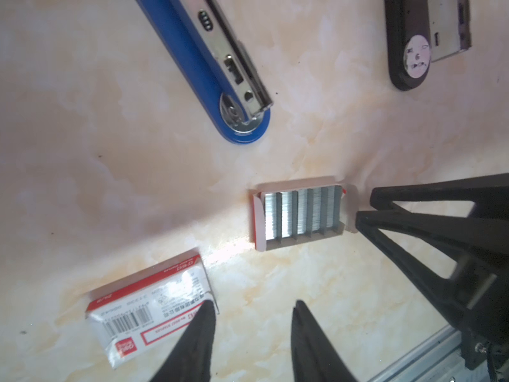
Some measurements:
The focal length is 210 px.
1. In the camera image, the blue stapler at x=212, y=66 is absent from which side of the staples at x=302, y=215: left or right? Answer in JSON.
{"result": "right"}
2. Is a rightward move in the image the correct choice for getting from the staples at x=302, y=215 to the box sleeve at x=153, y=310? Answer in JSON.
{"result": "no"}
3. Is the sign of range_to(the blue stapler at x=212, y=66) minus range_to(the staples at x=302, y=215) negative or positive? Answer in JSON.
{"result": "negative"}
4. Imagine wiping the image blank with a sideways stroke beginning at the left border. Does the box sleeve at x=153, y=310 vanish ahead of the centre point? Answer in JSON.
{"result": "yes"}
5. If a grayscale depth render shows close things white and distant things black, which would be blacker, the staples at x=302, y=215 or the blue stapler at x=212, y=66? Answer in JSON.
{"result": "the staples"}
6. For a loop over y counting down from height-1 in top-left-origin pixel coordinates, which is reached first, the blue stapler at x=212, y=66 or the box sleeve at x=153, y=310? Answer in JSON.
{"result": "the box sleeve"}
